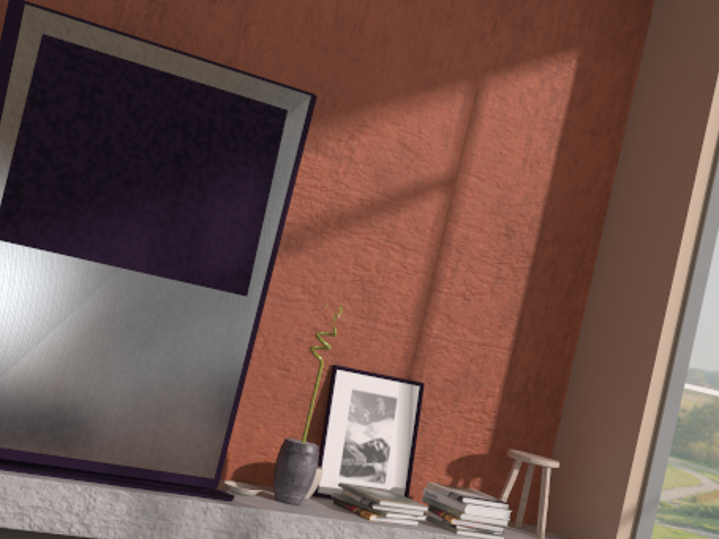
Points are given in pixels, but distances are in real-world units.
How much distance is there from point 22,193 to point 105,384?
736 millimetres

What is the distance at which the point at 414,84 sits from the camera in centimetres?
613

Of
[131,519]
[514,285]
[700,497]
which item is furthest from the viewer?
[700,497]

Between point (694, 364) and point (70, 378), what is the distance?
18720 millimetres

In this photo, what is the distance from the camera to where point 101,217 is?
509 cm

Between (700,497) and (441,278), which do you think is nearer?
(441,278)

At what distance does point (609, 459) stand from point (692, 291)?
85 cm

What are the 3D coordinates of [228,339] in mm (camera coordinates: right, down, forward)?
(-487, 259, 5335)

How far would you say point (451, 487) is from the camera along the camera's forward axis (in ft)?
19.9

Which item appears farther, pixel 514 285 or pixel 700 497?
pixel 700 497

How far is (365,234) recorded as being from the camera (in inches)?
240

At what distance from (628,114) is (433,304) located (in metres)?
1.39

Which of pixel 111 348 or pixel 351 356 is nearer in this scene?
pixel 111 348

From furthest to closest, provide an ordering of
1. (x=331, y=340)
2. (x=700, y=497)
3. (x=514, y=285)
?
(x=700, y=497)
(x=514, y=285)
(x=331, y=340)

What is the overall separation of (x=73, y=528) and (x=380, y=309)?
173 centimetres

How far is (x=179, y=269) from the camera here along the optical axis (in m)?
5.23

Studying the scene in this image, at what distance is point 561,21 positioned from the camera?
6470 mm

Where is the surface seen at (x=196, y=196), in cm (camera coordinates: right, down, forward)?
(-60, -27, 526)

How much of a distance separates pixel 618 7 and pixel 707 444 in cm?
1695

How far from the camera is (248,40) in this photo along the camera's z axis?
575cm

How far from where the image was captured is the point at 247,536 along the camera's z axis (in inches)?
209

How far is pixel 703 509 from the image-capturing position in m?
22.4

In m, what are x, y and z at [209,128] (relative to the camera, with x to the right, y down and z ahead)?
(-0.56, -0.52, 5.27)
